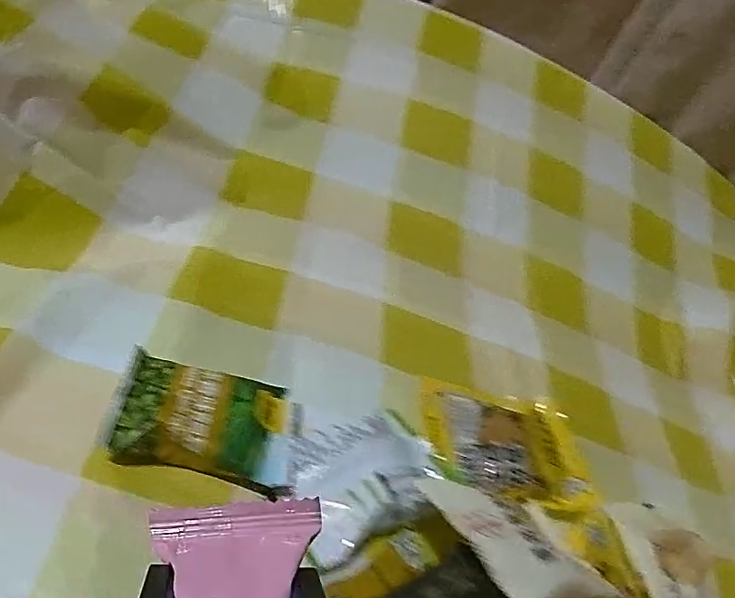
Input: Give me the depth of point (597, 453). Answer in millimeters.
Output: Close to 297 mm.
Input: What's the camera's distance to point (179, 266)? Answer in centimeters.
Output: 28.7 cm, roughly.
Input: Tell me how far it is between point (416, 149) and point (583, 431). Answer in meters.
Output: My estimate is 0.242 m.
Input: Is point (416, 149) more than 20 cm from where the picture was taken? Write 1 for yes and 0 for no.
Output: 1
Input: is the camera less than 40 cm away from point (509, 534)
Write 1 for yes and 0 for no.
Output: 1
